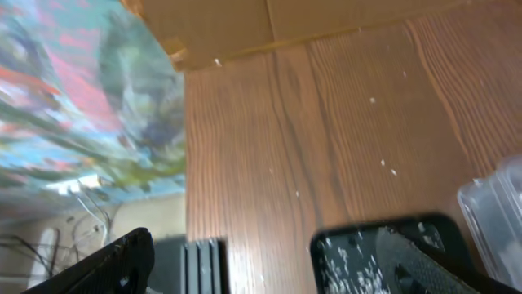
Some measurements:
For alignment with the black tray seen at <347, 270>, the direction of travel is right.
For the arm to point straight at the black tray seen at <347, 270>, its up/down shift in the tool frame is 24.0 cm down.
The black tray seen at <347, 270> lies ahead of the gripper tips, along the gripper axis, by 18.1 cm.
